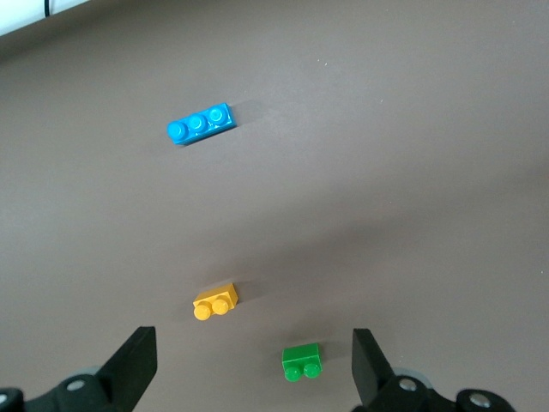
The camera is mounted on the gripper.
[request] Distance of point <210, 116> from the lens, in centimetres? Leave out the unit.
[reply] 47.8
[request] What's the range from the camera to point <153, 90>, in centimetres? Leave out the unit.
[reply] 52.7
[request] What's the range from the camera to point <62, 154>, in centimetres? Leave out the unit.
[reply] 55.2
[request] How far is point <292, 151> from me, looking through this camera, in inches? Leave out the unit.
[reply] 20.9
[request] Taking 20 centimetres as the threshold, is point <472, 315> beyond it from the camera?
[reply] Yes.
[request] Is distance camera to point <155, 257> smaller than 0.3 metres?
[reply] No.
